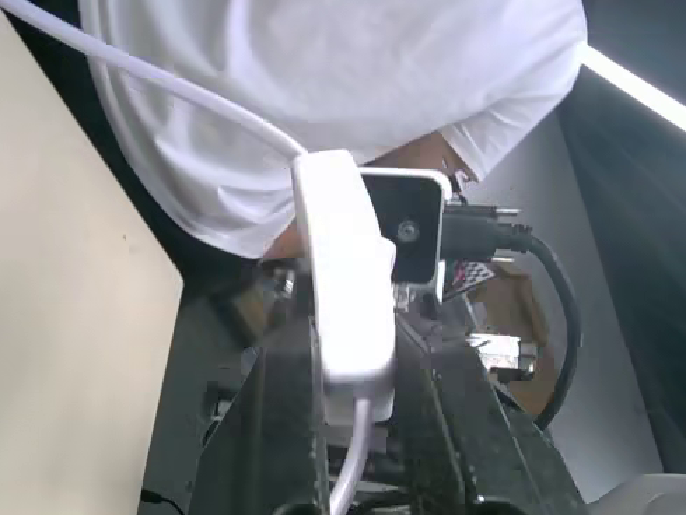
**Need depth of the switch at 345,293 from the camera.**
about 3.7 inches

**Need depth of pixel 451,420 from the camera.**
about 2.7 inches

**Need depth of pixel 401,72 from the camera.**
about 23.6 inches

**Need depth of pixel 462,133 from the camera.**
about 26.6 inches

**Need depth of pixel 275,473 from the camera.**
about 2.3 inches

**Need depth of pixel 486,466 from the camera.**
about 2.5 inches

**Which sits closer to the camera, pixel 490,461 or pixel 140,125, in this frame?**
pixel 490,461

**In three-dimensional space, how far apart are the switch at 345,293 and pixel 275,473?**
about 1.5 inches

